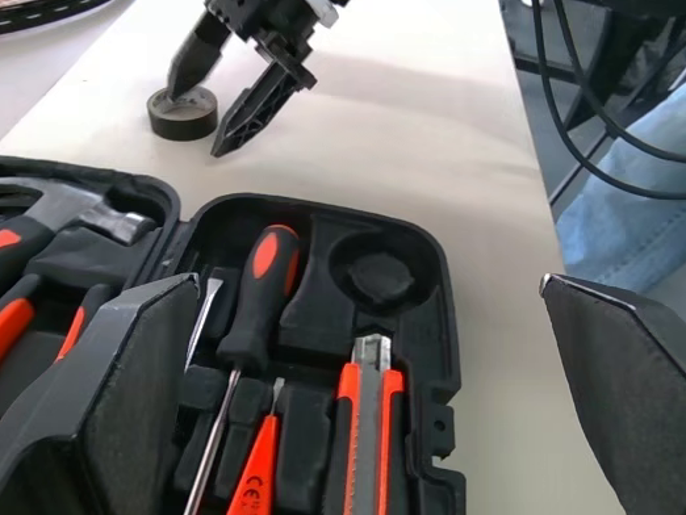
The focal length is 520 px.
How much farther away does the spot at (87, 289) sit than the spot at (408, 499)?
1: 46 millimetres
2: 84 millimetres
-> 1
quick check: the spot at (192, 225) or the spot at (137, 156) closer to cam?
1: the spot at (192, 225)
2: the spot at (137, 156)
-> 1
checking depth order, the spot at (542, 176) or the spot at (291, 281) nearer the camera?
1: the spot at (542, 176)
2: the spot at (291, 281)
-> 2
